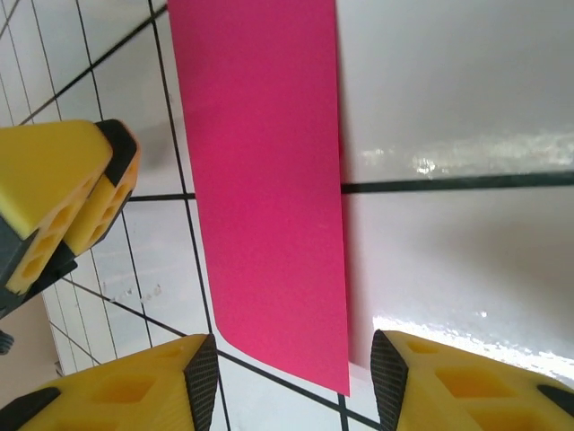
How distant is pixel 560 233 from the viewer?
0.091 meters

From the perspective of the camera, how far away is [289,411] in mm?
186

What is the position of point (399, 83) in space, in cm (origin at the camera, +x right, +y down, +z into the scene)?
(3.5, -4.3, 11.1)

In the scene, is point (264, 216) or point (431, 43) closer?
point (431, 43)

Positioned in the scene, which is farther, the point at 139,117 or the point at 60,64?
the point at 60,64

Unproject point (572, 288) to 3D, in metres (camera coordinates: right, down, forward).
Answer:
(0.075, 0.018, 0.091)

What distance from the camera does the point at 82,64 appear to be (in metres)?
0.273

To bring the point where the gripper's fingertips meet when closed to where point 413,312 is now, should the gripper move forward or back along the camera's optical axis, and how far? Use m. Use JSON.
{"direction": "forward", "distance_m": 0.031}

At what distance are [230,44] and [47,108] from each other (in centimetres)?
29.8

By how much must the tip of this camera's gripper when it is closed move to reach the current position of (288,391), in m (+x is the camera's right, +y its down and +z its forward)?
(-0.001, 0.055, 0.090)

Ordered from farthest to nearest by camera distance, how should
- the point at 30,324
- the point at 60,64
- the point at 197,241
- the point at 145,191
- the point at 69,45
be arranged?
the point at 30,324 → the point at 60,64 → the point at 69,45 → the point at 145,191 → the point at 197,241

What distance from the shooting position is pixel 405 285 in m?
0.124

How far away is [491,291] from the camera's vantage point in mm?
105

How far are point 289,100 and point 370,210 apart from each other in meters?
0.055

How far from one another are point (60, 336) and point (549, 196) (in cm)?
66.8

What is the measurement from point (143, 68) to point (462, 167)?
192mm

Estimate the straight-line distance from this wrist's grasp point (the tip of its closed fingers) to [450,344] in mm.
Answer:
59

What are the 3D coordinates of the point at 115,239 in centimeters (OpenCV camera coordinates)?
(-14.9, 1.7, 30.6)

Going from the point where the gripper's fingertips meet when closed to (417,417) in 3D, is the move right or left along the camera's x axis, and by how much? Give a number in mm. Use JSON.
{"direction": "right", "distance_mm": 22}

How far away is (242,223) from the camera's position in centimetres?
17.9

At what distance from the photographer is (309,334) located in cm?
16.3

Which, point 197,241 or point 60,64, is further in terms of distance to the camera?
point 60,64

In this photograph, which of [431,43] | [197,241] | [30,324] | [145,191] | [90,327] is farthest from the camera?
[30,324]

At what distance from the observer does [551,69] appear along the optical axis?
0.085m

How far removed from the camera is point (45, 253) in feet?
0.415

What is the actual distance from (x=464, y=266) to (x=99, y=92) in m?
0.272

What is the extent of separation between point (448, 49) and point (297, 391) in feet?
0.529
